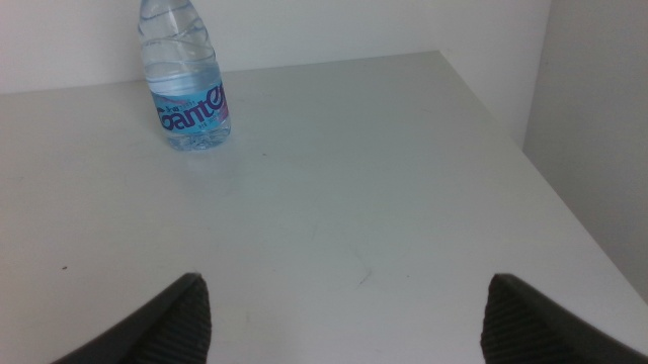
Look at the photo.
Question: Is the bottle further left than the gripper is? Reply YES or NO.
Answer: YES

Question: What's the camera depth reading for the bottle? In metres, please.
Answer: 0.406 m

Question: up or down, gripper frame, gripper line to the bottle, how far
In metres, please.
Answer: Up: 0.039 m

